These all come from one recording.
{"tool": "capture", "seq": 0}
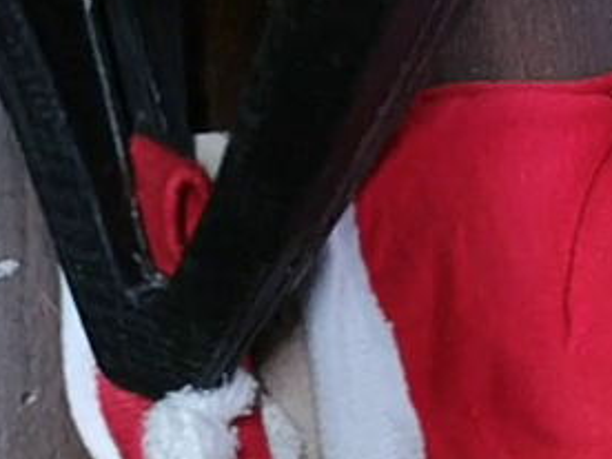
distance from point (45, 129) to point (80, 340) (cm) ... 3.3
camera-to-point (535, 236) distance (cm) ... 11.9
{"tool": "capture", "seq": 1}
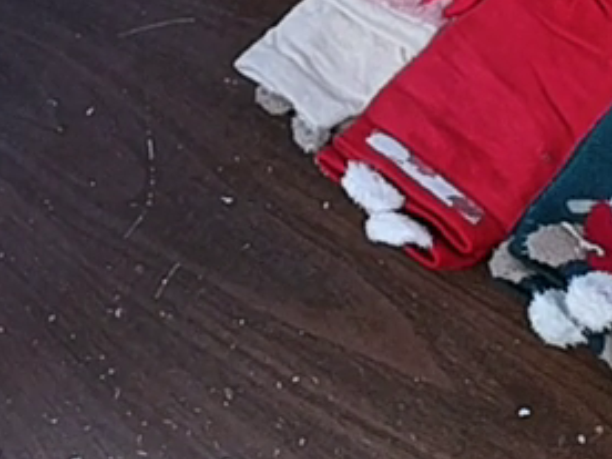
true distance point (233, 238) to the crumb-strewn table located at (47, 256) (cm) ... 10.8
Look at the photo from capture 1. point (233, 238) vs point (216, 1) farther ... point (216, 1)
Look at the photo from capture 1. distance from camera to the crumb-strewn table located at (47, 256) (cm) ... 36.5
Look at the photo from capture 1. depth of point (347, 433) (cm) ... 26.1
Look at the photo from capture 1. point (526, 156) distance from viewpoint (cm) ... 26.8
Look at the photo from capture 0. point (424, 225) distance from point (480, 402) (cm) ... 2.8
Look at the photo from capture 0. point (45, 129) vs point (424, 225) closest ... point (45, 129)
